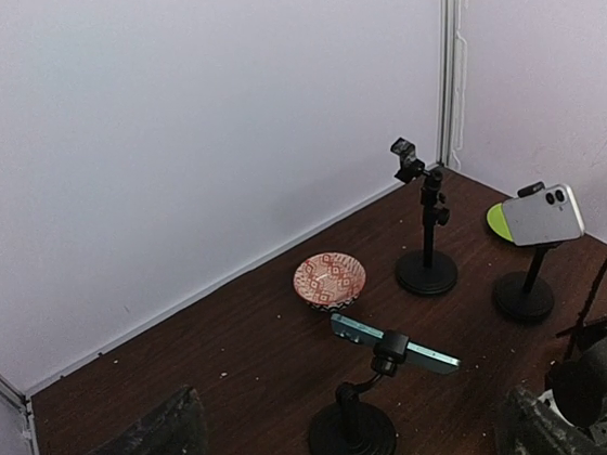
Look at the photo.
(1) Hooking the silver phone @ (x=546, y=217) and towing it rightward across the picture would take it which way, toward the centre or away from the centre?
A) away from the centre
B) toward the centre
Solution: A
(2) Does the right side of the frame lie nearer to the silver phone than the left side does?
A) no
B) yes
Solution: B
